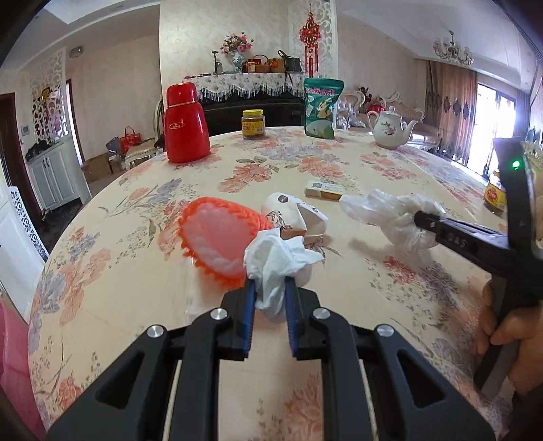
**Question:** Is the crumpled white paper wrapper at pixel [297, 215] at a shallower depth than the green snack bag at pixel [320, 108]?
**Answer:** Yes

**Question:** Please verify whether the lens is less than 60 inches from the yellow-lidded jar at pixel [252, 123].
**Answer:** Yes

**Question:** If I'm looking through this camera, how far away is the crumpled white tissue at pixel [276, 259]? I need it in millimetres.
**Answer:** 106 millimetres

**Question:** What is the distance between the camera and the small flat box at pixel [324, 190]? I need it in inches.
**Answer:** 13.9 inches

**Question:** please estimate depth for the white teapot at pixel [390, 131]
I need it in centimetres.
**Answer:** 63.1 centimetres

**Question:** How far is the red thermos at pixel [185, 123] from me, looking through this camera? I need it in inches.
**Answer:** 19.6 inches

